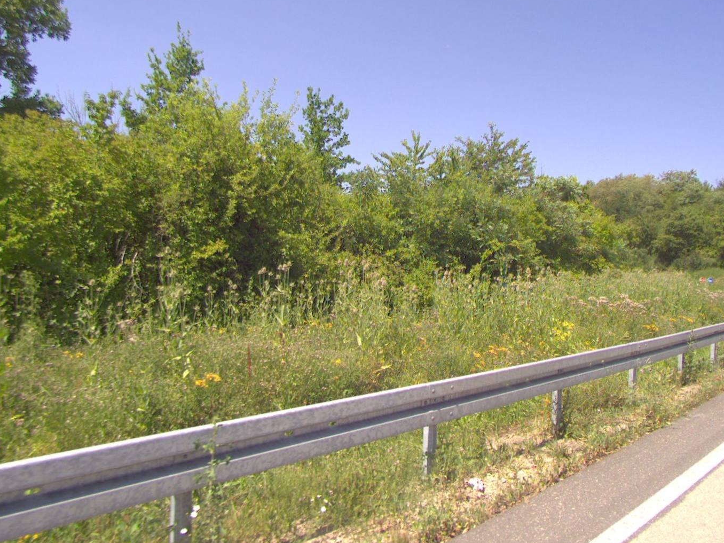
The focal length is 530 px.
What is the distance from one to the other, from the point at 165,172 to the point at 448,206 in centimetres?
1018

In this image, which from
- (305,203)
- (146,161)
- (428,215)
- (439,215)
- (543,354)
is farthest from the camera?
(439,215)

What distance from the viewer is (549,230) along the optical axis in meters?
22.7

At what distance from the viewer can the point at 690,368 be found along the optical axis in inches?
318

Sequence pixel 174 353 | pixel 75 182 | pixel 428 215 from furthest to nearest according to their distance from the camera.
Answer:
pixel 428 215 → pixel 75 182 → pixel 174 353

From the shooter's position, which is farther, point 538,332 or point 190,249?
point 190,249

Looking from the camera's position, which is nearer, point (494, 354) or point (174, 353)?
point (174, 353)

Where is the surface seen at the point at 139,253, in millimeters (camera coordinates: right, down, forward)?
(-4387, -343, 10279)

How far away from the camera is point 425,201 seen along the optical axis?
1707 cm

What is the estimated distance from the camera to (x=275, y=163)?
13.0m

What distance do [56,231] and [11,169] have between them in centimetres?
186

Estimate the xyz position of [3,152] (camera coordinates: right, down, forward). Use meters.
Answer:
(-6.30, -2.00, 9.09)

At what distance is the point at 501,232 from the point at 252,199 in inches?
352

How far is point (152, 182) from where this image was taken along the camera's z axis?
11.1 meters

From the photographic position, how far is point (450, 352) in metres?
6.95

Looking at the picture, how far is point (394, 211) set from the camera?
1859 cm

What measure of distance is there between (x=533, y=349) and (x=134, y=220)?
9497 mm

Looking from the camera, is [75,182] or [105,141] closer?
[105,141]

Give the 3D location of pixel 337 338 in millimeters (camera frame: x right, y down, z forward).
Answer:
(-322, 857, 7051)

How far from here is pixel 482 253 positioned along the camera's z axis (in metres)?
17.6

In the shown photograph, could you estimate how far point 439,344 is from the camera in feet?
23.8

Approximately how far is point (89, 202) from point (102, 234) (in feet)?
4.25

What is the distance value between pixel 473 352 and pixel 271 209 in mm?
9417
